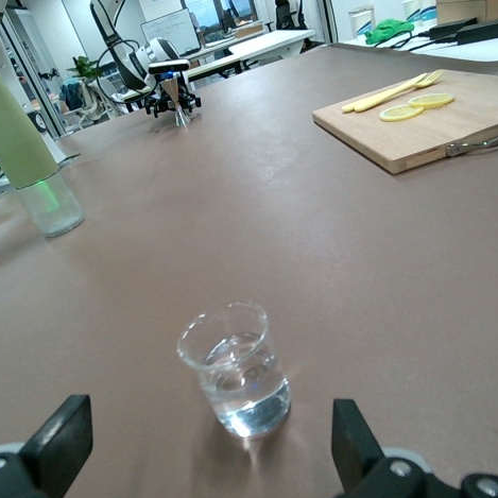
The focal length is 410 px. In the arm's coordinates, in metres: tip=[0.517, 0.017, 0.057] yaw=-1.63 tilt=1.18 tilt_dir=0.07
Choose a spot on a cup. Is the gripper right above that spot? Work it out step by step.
Cup: pixel (226, 344)
Where the gripper would land: (260, 490)
Gap right in the image ≈ -0.007 m
Gap up in the image ≈ 0.068 m
Image right, in the arm's axes = (cos(yaw), sin(yaw)) = (cos(-1.63), sin(-1.63)) = (-0.059, -0.998)
Image up, in the arm's axes = (-sin(yaw), cos(yaw)) = (0.998, -0.059)
Move = gap right × image right + gap up × image up = -0.007 × (-0.059, -0.998) + 0.068 × (0.998, -0.059) = (0.068, 0.003) m
Target = tip + move = (0.517, 0.017) + (0.068, 0.003) = (0.585, 0.020) m
Length of the move = √(0.068² + 0.003²) = 0.068 m
Lined up (within 0.02 m)? 0.068 ≥ 0.02, so no
